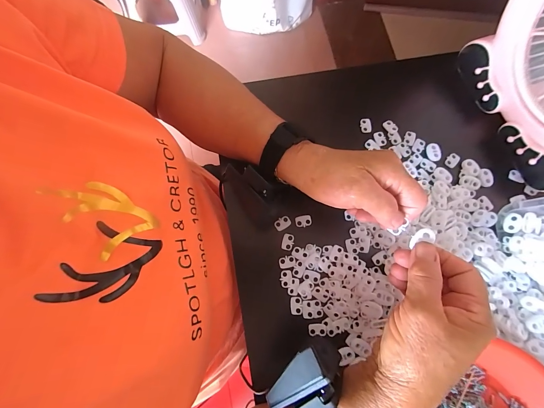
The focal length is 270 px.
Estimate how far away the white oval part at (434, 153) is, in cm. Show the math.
Opposite edges: (433, 143), (433, 161)
True span ≈ 2.2 cm
Span in the image = 161 − 143 = 18 px
Depth = focal length × true span / span in the image = 270 × 2.2 / 18 = 33.0 cm
